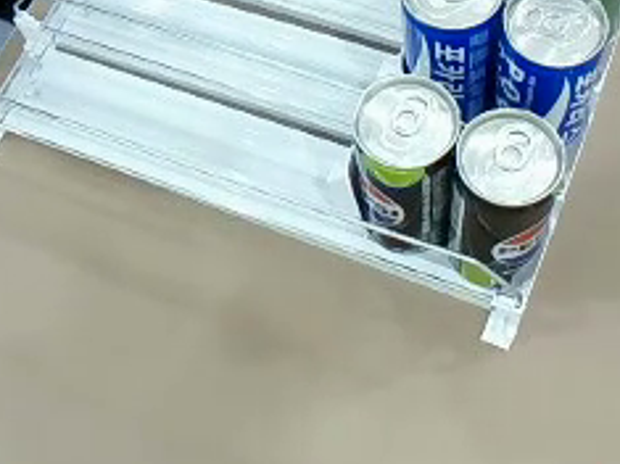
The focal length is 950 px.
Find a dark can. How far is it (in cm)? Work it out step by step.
Location: (410, 117)
Edge pixels: (351, 157), (449, 167)
Size in the image = √((449 − 351)² + (167 − 157)²) = 99 px
Physical size ≈ 4.7 cm
Depth = focal length × physical size / size in the image = 950 × 4.7 / 99 = 45.1 cm
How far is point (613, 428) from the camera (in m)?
0.50
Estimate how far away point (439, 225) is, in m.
0.50
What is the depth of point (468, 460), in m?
0.50
